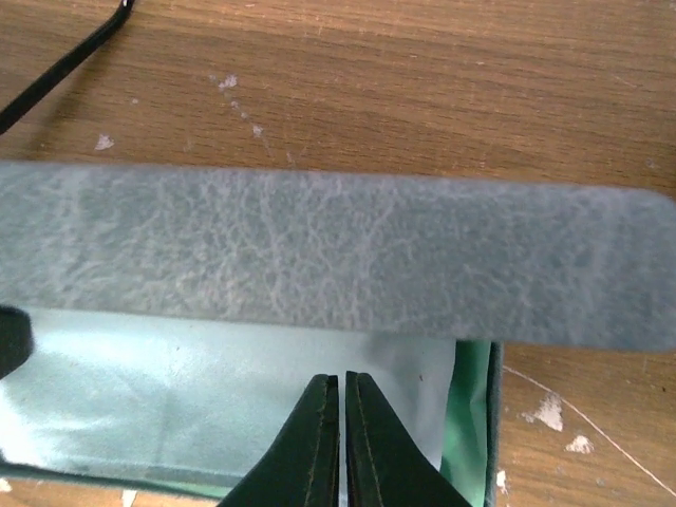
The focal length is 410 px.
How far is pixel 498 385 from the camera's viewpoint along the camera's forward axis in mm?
118

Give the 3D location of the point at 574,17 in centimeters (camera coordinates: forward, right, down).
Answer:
(11.9, 6.8, -6.9)

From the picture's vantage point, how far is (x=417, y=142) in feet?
0.406

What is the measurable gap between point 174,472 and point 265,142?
10.6 cm

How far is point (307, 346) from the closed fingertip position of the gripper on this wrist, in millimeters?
26

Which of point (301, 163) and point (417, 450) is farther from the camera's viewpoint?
point (301, 163)

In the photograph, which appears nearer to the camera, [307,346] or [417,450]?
[417,450]

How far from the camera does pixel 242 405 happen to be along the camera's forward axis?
0.402 ft

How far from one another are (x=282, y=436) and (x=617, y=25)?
0.141m

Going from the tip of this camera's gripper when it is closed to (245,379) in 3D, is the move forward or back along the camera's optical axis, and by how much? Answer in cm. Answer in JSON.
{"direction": "forward", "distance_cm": 2.6}

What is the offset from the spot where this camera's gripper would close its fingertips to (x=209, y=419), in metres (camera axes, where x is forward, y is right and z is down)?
(0.028, -0.040, 0.017)

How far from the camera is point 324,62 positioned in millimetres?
127

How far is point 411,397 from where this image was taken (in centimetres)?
11.8

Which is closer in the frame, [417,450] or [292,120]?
[417,450]

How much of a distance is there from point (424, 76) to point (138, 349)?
0.119 metres

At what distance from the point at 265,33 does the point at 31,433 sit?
147 millimetres

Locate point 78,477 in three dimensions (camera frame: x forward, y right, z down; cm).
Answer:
(13.2, -8.5, 7.2)

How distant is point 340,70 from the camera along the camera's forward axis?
0.126 meters

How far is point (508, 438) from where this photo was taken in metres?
0.120

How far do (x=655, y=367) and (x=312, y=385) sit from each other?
101 mm

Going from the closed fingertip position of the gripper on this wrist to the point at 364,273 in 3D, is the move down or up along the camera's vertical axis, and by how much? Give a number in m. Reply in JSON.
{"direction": "up", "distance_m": 0.031}

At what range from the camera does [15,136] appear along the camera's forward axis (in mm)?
137

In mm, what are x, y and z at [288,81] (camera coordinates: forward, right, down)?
(128, -16, -54)

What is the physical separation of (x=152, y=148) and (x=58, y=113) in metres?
0.036

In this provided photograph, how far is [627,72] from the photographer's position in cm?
11.8
